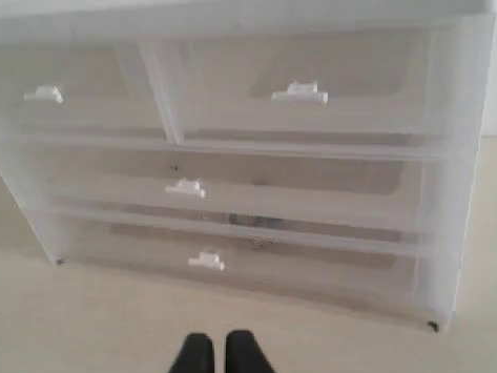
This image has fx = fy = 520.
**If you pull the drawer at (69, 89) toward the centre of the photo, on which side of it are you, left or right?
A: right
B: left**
A

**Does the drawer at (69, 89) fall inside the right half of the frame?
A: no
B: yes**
A

